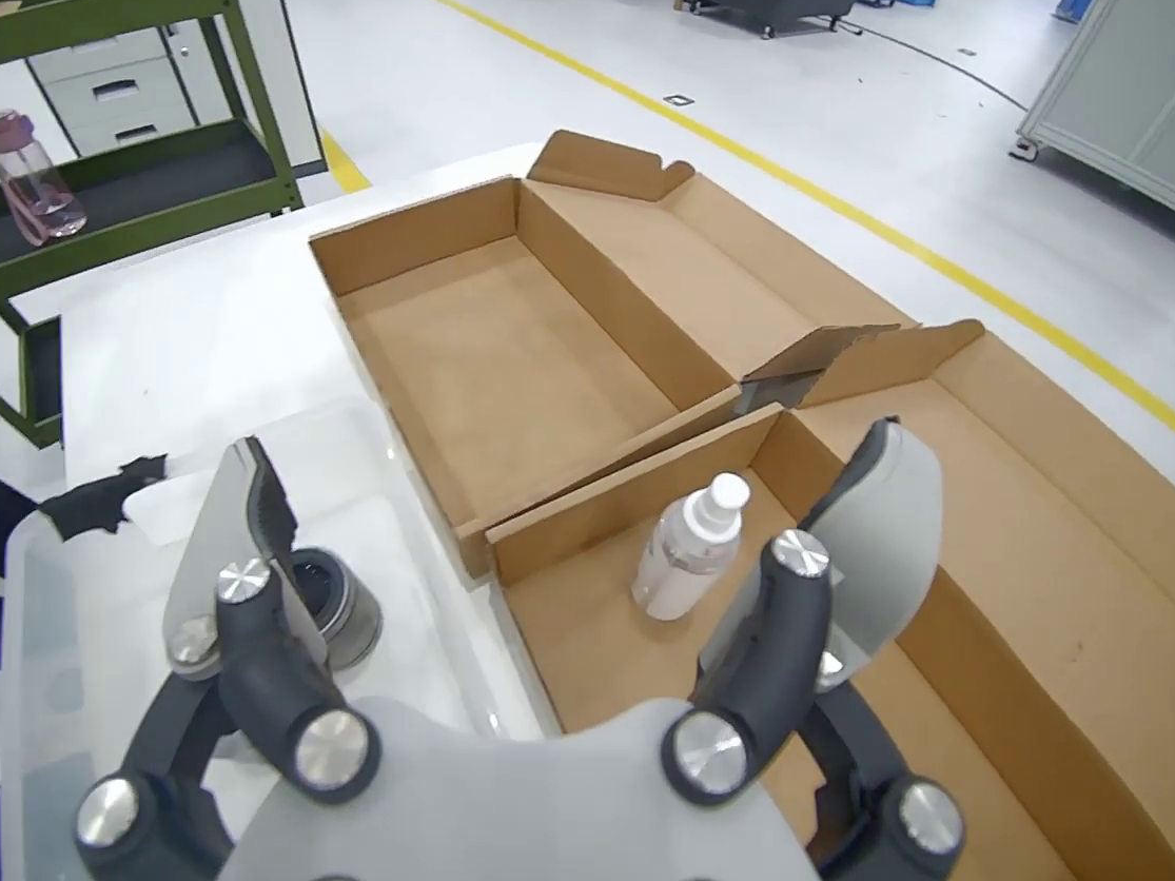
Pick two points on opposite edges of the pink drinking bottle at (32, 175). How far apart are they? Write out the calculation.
Actual span ≈ 9.7 cm
Opposite edges: (3, 193), (53, 163)
Span in pixels = √((53 - 3)² + (193 - 163)²) = 58 px
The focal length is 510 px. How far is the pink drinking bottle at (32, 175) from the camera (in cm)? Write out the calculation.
Distance = focal length · actual span / span in pixels = 510 · 9.7 / 58 = 85.3 cm
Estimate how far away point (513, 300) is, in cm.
47.7
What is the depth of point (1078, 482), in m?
0.345
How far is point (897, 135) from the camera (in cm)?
199.3
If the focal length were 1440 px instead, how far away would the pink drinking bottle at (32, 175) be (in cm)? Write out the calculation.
Distance = focal length · actual span / span in pixels = 1440 · 9.7 / 58 = 240.8 cm
